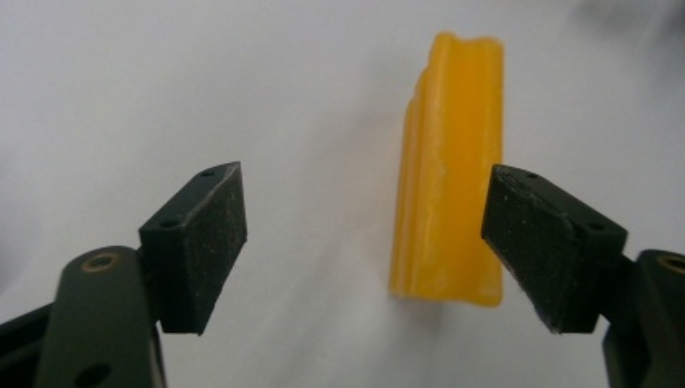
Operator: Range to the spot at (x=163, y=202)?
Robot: 0.195 m from the camera.
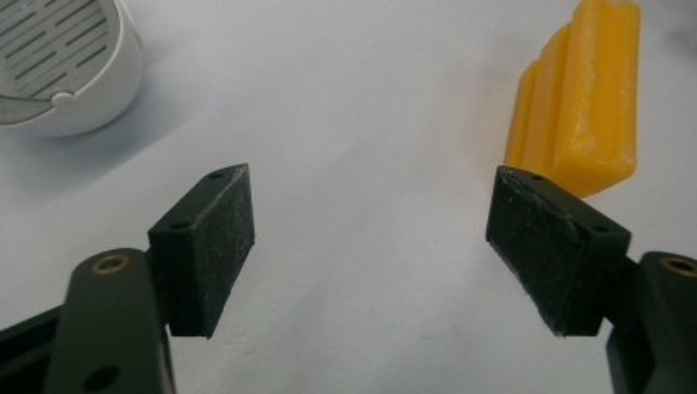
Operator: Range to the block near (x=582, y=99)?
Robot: 0.162 m from the camera.
